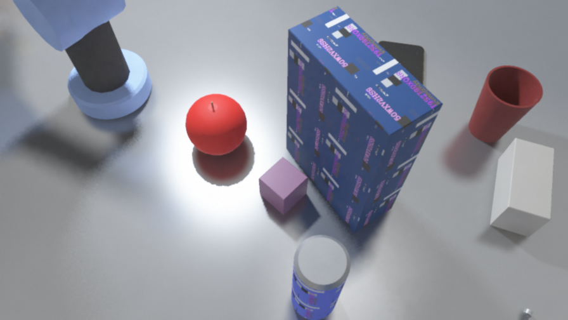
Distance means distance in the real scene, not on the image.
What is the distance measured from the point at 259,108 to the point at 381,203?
0.242 m

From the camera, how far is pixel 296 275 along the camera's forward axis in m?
0.416

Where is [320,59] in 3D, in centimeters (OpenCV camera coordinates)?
(3.5, -9.5, 42.6)

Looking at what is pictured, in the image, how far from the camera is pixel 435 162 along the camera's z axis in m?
0.625

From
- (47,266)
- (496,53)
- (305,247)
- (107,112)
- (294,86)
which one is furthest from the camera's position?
(496,53)

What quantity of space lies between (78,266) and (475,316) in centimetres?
47.5

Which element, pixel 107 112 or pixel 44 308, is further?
pixel 107 112

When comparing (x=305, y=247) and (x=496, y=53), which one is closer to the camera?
(x=305, y=247)

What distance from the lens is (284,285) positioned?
536mm

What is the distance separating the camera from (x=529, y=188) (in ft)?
1.781

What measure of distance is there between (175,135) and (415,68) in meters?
0.384

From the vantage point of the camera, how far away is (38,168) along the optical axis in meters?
0.617

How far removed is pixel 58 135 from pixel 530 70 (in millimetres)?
731

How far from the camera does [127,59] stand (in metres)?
0.676

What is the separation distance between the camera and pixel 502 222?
1.843 ft

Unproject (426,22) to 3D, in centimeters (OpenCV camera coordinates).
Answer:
(24.5, -23.6, 77.0)

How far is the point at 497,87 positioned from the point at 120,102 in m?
0.529

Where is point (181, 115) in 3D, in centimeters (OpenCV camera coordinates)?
(-15.2, -6.6, 66.6)

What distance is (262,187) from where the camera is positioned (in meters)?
0.573

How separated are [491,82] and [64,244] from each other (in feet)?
1.959

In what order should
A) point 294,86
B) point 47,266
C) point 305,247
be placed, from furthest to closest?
point 47,266
point 294,86
point 305,247

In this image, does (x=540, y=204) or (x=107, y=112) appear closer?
(x=540, y=204)

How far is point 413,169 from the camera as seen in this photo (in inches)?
24.39
